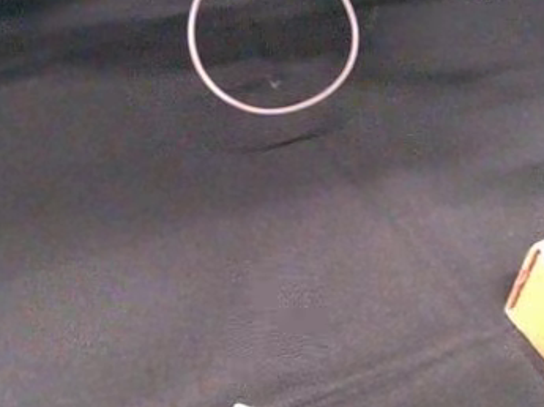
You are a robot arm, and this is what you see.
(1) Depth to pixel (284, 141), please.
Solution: The depth is 32.1 centimeters.
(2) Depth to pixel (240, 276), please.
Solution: The depth is 26.1 centimeters.
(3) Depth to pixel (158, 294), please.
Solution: The depth is 25.4 centimeters.
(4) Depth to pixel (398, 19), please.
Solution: The depth is 40.2 centimeters.
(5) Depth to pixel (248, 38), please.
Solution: The depth is 38.4 centimeters.
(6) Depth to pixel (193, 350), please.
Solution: The depth is 23.6 centimeters.
